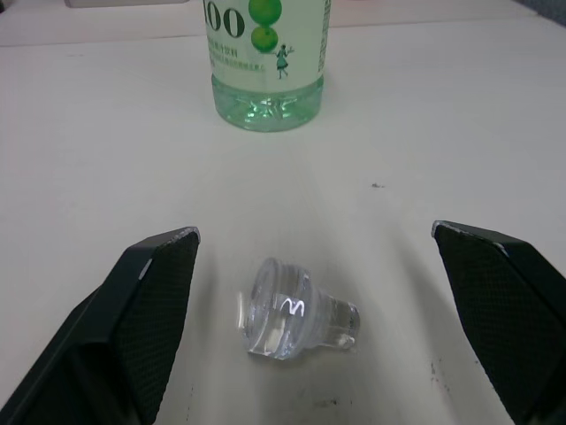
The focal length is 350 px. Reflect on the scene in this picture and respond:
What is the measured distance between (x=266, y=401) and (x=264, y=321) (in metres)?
0.02

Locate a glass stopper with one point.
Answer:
(291, 310)

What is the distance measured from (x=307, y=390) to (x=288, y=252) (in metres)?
0.05

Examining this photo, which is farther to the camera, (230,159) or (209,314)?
(230,159)

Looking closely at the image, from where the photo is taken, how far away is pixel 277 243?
0.13 metres

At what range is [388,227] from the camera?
0.14 m

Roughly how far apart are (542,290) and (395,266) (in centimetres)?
6.7

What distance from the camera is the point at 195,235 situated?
0.349 ft

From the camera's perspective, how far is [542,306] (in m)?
0.06

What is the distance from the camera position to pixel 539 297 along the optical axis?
0.201 ft

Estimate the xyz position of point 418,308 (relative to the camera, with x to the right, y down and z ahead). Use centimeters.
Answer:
(4.6, 3.3, 11.7)

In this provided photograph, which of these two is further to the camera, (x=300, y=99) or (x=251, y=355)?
(x=300, y=99)

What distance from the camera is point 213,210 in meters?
0.14

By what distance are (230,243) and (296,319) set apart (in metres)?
0.04

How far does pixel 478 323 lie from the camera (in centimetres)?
8.2

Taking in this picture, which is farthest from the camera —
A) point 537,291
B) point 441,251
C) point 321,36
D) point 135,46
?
point 135,46

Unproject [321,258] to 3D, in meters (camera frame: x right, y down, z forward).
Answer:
(0.014, 0.018, 0.130)

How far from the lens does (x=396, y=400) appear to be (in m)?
0.10
